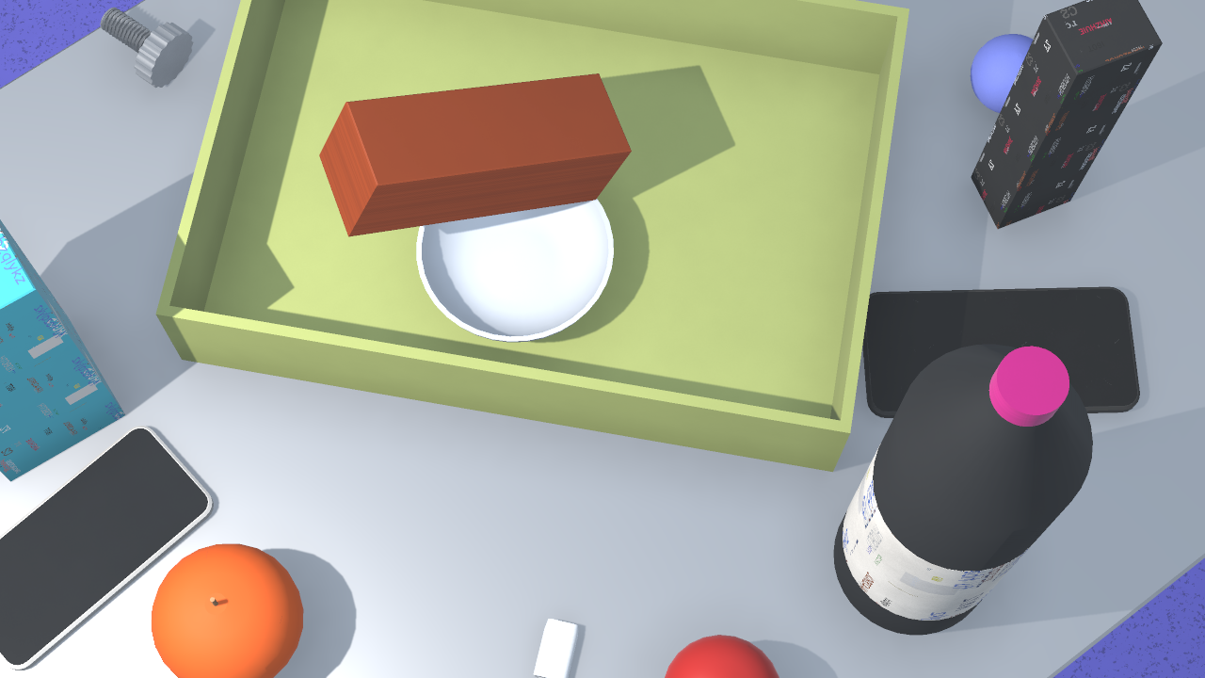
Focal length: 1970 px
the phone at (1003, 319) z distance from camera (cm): 114.4
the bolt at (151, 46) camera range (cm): 116.4
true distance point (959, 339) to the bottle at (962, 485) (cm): 29.3
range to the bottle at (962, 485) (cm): 85.8
